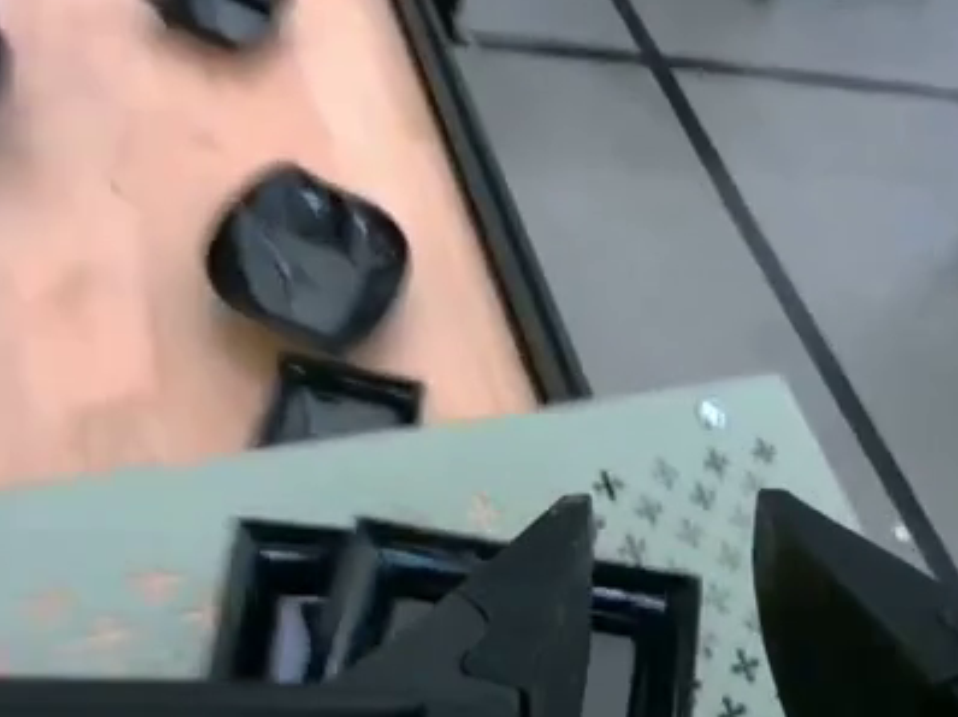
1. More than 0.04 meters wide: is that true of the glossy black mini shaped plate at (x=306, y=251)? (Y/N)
Y
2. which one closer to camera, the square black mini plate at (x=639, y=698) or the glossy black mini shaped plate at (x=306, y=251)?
square black mini plate
